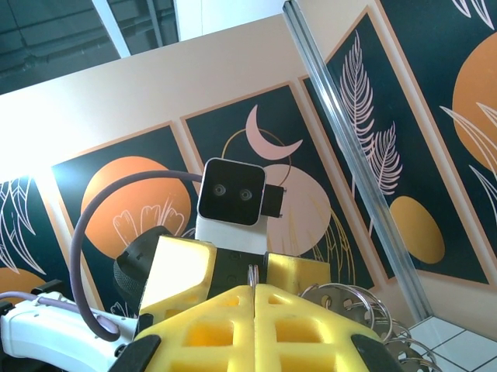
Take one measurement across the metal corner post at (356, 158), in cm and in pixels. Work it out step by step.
Real size: about 5.1 cm
Edge pixels: (347, 163), (365, 155)
Size in the image = sqrt((365 - 347)^2 + (163 - 155)^2) = 20 px
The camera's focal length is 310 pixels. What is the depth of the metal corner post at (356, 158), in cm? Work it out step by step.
Distance = focal length * real size / size in the image = 310 * 5.1 / 20 = 79.0 cm
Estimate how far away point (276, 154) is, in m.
0.835
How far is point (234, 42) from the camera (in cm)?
84.8
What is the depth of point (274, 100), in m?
0.850
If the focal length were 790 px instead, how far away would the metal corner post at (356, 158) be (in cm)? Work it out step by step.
Distance = focal length * real size / size in the image = 790 * 5.1 / 20 = 201.4 cm
